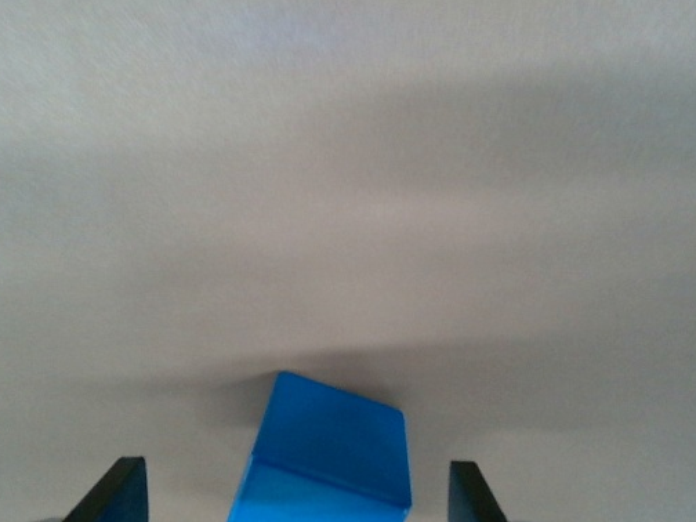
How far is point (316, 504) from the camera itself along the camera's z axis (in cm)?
14.6

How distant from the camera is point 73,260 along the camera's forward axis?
181 millimetres

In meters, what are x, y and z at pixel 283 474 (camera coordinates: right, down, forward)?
(-0.018, 0.059, 0.144)

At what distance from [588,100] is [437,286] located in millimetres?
73

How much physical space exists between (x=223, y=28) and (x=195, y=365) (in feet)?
0.372

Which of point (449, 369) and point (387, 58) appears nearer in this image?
point (387, 58)

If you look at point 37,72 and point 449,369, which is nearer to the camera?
point 37,72

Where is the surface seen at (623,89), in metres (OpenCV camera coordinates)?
(0.081, -0.050, 0.159)

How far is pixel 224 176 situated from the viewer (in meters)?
0.171

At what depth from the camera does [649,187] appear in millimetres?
167

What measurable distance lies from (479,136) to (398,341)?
7.3 cm

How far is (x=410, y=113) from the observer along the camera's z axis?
0.163 m

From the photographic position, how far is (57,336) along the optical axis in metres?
0.191

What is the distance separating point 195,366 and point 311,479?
7.0 cm

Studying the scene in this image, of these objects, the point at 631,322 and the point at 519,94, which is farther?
the point at 631,322

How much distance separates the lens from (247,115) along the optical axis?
0.539 ft

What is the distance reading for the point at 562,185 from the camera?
168 mm

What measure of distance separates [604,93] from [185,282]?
0.474 feet

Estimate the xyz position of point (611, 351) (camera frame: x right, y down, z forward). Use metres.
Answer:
(0.091, 0.032, 0.185)

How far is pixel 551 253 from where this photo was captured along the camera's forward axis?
0.175 meters

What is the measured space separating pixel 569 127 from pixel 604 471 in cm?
13.0
